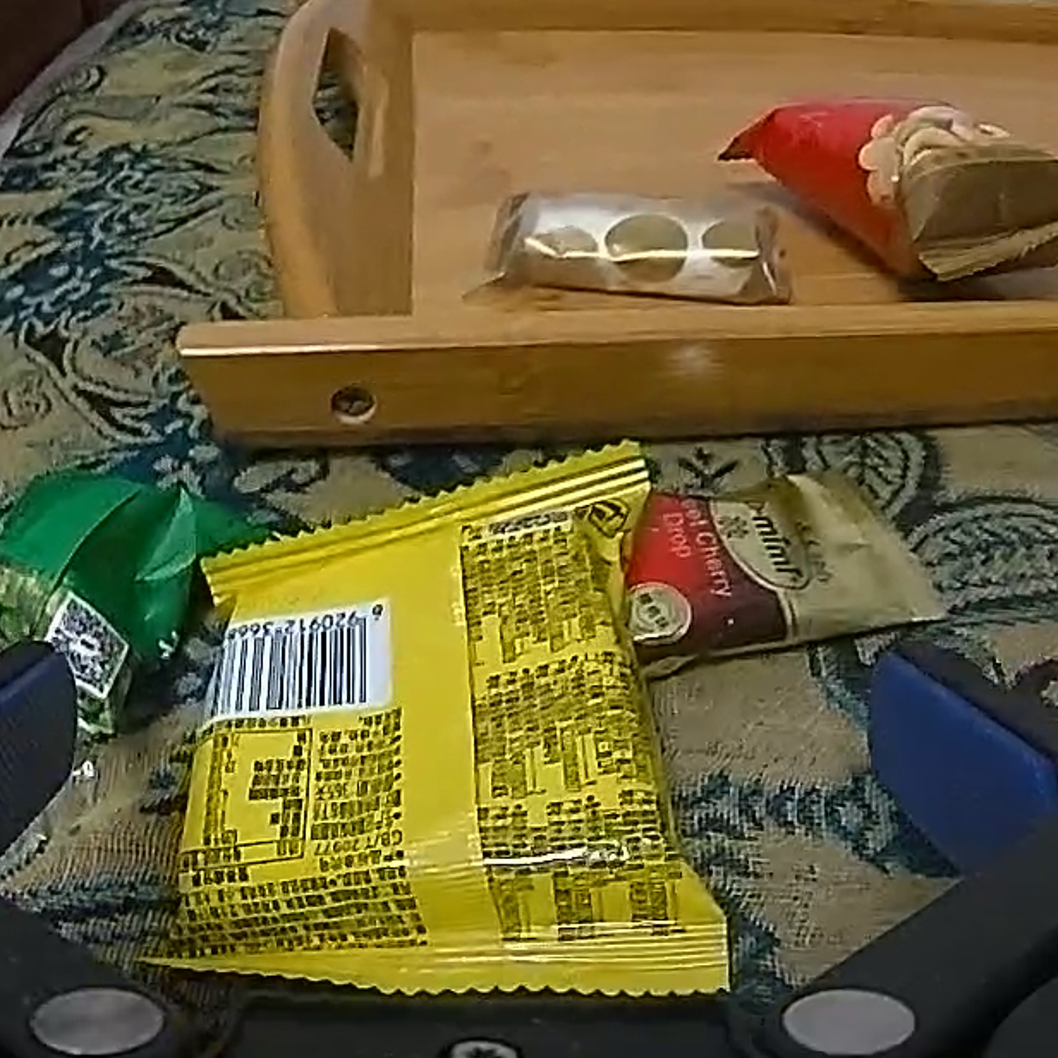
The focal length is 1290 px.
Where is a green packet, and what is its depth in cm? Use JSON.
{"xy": [93, 565], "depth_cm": 19.9}
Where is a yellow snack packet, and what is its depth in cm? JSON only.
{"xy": [437, 737], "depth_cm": 17.0}
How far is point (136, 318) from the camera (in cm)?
31.0
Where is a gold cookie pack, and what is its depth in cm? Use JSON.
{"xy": [643, 251], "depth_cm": 27.9}
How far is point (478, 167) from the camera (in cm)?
35.0
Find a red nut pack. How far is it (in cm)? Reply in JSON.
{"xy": [900, 188], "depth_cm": 26.9}
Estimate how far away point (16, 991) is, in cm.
6.2
